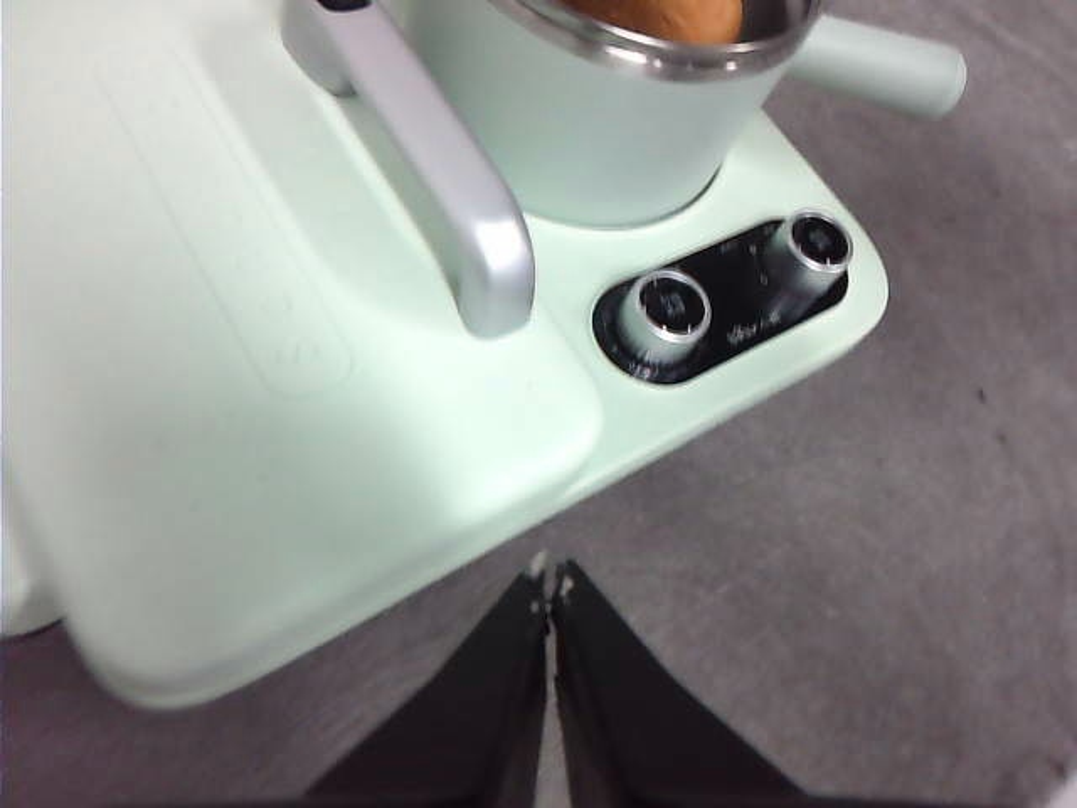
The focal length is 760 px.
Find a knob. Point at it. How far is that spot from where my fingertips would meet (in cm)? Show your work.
Where the fingertips would meet: pixel (550, 558), depth ≈ 13.3 cm
Knob: pixel (663, 318), depth ≈ 29.3 cm
Ahead = object depth − fingertip depth = 29.3 − 13.3 = 16.0 cm
Right of the fingertips ≈ 4.3 cm
Down from the fingertips ≈ -6.0 cm
Straight-line distance = √(ahead² + right² + down²) = √(16.0² + 4.3² + (-6.0)²) = 17.6 cm
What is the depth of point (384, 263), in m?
0.257
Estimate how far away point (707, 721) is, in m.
0.077
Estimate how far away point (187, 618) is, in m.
0.197
